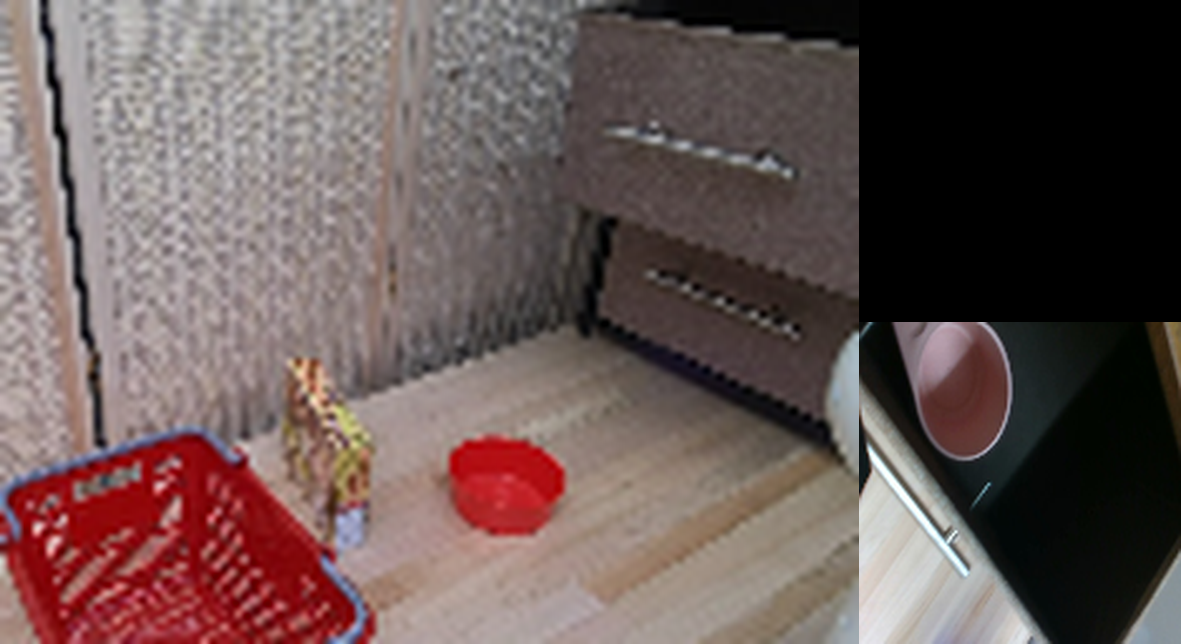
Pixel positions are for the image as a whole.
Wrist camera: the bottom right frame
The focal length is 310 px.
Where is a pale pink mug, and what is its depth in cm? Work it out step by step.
Position in the image: (963, 388)
Endpoints: (916, 395), (1008, 370)
Span in pixels = sqrt((1008 - 916)^2 + (395 - 370)^2) = 95 px
True span ≈ 8.0 cm
Distance from the camera = focal length * true span / span in pixels = 310 * 8.0 / 95 = 26.1 cm
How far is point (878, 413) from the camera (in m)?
0.155
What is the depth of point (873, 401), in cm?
15.4
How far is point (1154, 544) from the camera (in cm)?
29.1
